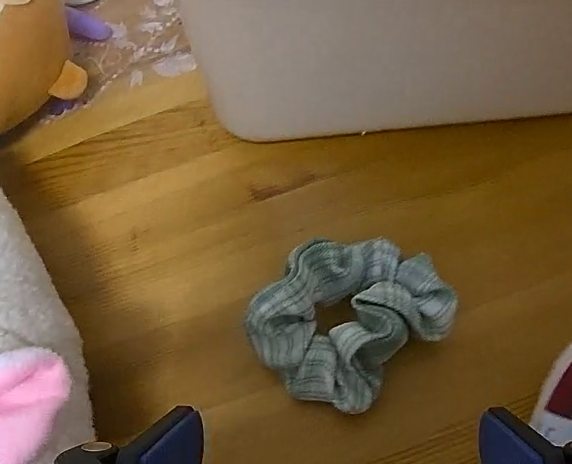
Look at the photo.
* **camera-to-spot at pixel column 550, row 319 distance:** 19.9 cm
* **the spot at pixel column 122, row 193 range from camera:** 25.7 cm
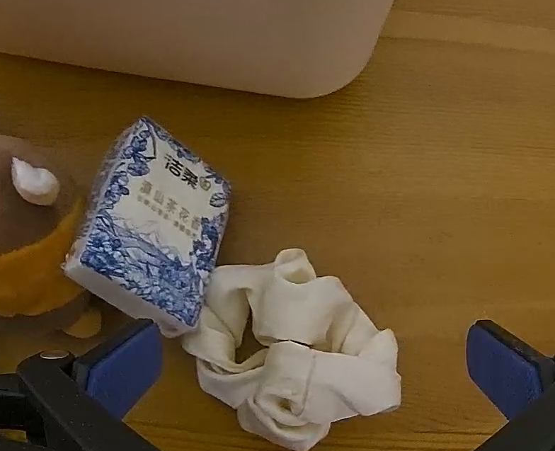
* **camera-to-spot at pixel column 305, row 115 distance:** 19.6 cm
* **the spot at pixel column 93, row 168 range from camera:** 19.8 cm
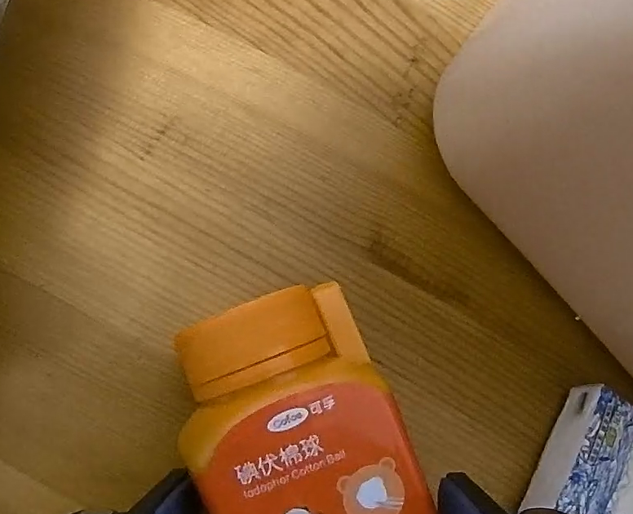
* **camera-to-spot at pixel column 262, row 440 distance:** 10.5 cm
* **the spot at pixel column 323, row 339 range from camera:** 11.8 cm
